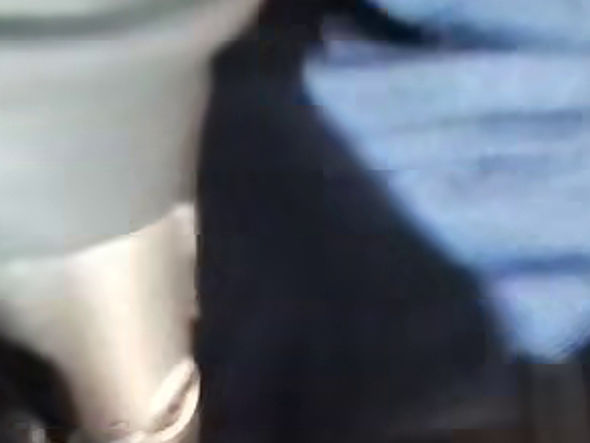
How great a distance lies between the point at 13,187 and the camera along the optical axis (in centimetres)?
8.0

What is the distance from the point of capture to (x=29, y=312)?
91mm

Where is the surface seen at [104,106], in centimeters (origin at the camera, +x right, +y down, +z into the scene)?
(-2.1, -1.3, 7.3)

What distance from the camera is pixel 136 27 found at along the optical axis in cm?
6.7

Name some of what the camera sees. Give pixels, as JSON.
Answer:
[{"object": "blue garment", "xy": [552, 118]}]

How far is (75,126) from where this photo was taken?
74 mm

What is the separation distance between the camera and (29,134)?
0.07 metres

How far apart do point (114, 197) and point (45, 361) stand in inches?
1.11

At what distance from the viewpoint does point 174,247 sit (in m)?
0.09

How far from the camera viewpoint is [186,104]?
0.259 feet

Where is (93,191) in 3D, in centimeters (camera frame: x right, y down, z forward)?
(-2.5, -0.4, 8.3)

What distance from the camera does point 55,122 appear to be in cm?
7.3
